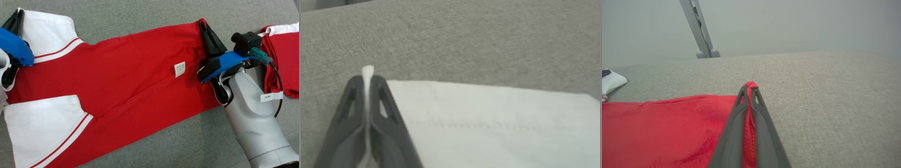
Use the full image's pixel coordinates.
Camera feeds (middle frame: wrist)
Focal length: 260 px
<question>How much further from the lens than the spot at column 305, row 66 is the spot at column 590, row 50 in mm? Answer in a sentence.</question>
<answer>The distance from the camera to the spot at column 590, row 50 minus the distance to the spot at column 305, row 66 comes out to 68 mm.</answer>
<question>Compute the depth of the spot at column 340, row 64 in camera coordinates. (in mm) Answer in a sentence.</question>
<answer>From where the picture was taken, the spot at column 340, row 64 is about 114 mm away.</answer>
<question>How far back from the lens is the spot at column 322, row 68 in mm? Answer in a sentence.</question>
<answer>The spot at column 322, row 68 lies at roughly 110 mm from the camera.</answer>
<question>Depth to the spot at column 595, row 72, please. (in mm) Answer in a sentence.</question>
<answer>The z-distance from the camera to the spot at column 595, row 72 is 164 mm.</answer>
<question>Estimate, in the real 3D scene, the distance from the spot at column 590, row 50 to the spot at column 595, row 72. (in mm) Answer in a sentence.</question>
<answer>The estimated distance from the spot at column 595, row 72 to the spot at column 590, row 50 is 18 mm.</answer>
